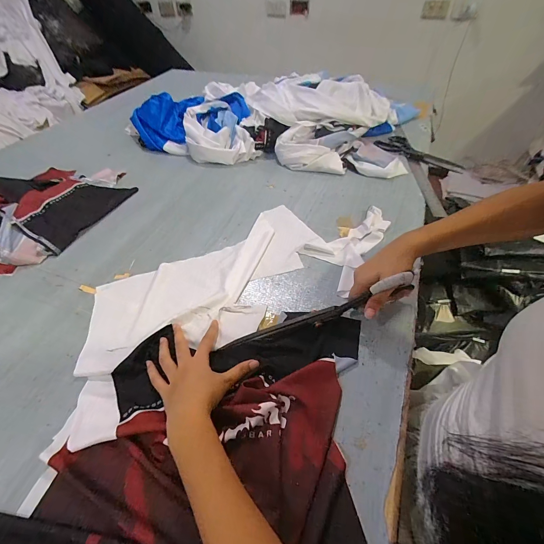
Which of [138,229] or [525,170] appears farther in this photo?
[525,170]

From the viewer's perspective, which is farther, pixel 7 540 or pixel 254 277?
pixel 254 277

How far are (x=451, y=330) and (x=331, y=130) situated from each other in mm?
775

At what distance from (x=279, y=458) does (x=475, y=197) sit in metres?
1.864

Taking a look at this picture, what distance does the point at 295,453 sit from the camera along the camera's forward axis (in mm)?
321

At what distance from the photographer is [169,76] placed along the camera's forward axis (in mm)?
1329

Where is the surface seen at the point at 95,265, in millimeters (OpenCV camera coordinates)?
(-331, -11, 536)

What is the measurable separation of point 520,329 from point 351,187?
0.505m

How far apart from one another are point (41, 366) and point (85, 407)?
0.115 meters

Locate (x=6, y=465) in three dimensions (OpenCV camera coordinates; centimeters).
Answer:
(-30.0, 21.8, 32.2)

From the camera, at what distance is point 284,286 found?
0.491 m

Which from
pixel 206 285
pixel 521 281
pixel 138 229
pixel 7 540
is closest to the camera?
pixel 7 540

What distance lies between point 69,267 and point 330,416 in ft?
1.719

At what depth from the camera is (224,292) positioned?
1.583 feet

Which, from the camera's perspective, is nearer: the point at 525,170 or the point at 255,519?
the point at 255,519

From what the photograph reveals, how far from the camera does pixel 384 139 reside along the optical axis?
0.823 meters

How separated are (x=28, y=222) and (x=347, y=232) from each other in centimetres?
66.7

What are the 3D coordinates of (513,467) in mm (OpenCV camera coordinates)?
(162, 131, 191)

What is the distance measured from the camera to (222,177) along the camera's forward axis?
713mm

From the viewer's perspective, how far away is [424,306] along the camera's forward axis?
39.69 inches

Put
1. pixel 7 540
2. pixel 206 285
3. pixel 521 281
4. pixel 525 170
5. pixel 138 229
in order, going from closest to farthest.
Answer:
pixel 7 540 < pixel 206 285 < pixel 138 229 < pixel 521 281 < pixel 525 170

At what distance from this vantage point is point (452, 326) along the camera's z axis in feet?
3.240

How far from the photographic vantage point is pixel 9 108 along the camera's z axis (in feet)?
5.048
